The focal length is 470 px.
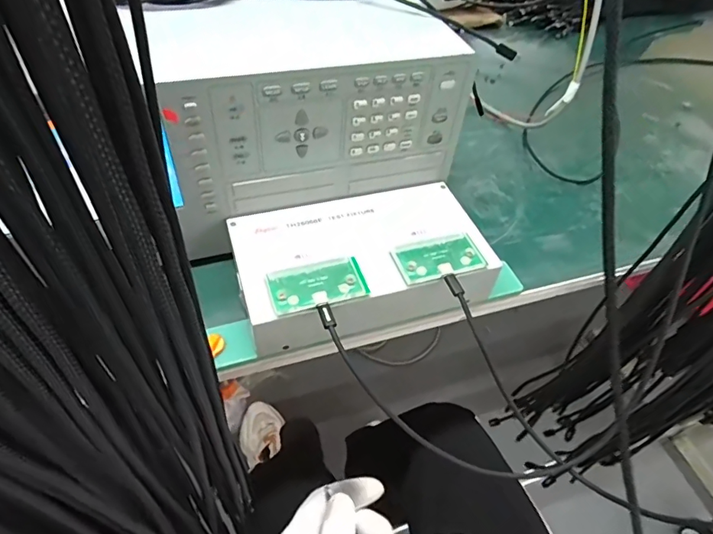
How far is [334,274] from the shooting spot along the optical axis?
379mm

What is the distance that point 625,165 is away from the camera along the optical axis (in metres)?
0.620

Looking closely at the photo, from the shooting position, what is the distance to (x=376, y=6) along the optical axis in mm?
436

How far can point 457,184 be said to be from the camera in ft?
1.883

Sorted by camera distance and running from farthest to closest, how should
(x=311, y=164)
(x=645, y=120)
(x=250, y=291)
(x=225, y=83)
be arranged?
1. (x=645, y=120)
2. (x=311, y=164)
3. (x=250, y=291)
4. (x=225, y=83)

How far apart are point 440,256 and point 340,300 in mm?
98

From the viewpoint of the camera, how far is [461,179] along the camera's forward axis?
57.8 centimetres

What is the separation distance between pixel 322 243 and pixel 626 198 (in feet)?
1.326

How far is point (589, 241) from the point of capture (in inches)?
20.45

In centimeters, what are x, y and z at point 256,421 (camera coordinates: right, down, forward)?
(-22.1, 34.3, 104.8)

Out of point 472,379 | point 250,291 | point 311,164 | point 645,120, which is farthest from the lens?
point 472,379

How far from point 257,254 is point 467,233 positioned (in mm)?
187

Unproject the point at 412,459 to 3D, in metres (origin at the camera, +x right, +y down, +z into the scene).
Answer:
(0.080, 0.276, 0.674)

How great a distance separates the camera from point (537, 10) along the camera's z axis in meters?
0.885

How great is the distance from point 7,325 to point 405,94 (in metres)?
0.520

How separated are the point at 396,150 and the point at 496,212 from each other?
171 millimetres

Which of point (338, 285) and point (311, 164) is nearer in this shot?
point (338, 285)

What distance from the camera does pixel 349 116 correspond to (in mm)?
389

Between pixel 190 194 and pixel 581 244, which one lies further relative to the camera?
pixel 581 244

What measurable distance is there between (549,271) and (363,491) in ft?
0.987

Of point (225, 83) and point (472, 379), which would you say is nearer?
point (225, 83)

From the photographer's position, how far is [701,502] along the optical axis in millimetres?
980

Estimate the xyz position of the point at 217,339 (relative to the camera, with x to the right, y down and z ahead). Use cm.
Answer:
(-11.4, 6.0, 39.0)
